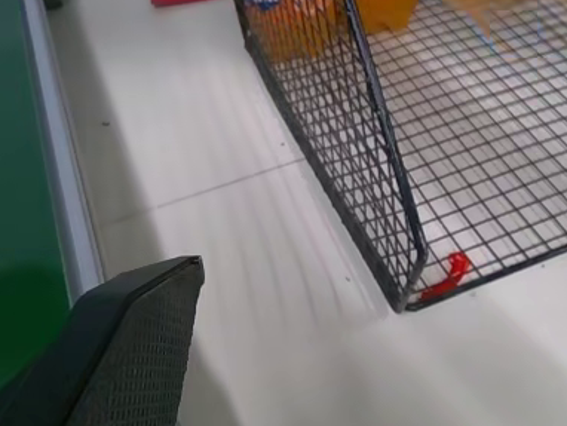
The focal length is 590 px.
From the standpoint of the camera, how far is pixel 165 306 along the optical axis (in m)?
0.088

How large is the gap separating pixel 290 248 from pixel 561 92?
0.196 metres

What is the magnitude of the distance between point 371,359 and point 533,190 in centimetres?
12.7

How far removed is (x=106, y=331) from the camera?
7.2 centimetres

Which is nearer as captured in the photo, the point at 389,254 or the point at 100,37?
the point at 389,254

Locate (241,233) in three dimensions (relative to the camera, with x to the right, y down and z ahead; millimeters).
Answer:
(-22, 11, 312)

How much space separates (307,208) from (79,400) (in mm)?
256

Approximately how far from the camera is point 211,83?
40.8 centimetres

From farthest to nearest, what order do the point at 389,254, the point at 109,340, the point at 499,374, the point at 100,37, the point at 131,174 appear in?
1. the point at 100,37
2. the point at 131,174
3. the point at 389,254
4. the point at 499,374
5. the point at 109,340

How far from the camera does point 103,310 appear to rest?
0.076 meters

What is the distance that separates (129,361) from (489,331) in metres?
0.206

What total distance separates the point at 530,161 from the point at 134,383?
285 mm

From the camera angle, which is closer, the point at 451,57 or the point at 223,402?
the point at 223,402

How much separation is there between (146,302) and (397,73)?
0.333 meters

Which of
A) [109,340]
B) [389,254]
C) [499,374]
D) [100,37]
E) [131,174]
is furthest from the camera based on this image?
[100,37]

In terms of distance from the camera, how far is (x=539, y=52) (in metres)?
0.376

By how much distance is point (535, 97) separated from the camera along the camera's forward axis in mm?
346

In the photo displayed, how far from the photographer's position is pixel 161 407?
0.271 ft

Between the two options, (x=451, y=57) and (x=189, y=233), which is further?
(x=451, y=57)

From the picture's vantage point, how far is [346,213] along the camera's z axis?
30.6 cm

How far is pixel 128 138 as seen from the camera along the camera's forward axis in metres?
0.382

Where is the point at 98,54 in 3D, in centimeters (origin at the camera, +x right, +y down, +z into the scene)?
(-13.6, -11.8, 45.5)

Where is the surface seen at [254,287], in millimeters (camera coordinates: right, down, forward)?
(-14, 36, 287)
